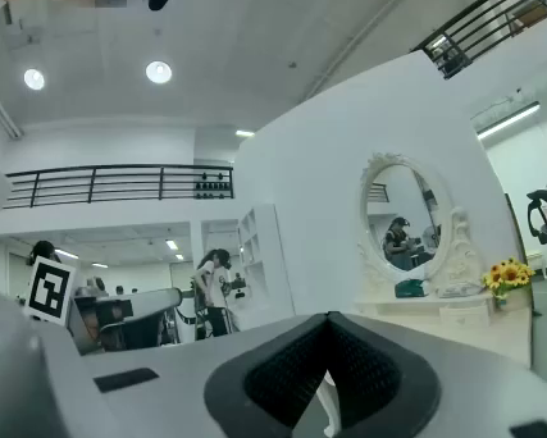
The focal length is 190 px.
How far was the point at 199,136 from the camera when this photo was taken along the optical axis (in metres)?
5.115

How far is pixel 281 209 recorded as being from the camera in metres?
2.158

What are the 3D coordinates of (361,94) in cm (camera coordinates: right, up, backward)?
(52.1, 81.2, -101.9)

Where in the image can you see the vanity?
(442, 305)

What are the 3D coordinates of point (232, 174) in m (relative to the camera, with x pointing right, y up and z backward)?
(-0.987, 1.035, -4.657)

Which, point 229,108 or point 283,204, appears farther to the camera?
point 229,108

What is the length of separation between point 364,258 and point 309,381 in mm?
1088

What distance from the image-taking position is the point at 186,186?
433.4 centimetres

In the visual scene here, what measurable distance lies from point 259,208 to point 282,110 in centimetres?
423.3

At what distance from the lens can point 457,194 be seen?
1.842 ft

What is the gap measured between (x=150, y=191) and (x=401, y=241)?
181.96 inches

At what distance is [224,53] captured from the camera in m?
3.603

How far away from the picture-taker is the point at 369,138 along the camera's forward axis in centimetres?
98.4

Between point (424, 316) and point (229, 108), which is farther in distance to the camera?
point (229, 108)

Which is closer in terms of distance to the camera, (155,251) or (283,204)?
(283,204)

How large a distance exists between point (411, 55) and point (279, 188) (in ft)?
5.641

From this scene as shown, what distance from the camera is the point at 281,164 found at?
84.24 inches

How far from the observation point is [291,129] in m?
1.929
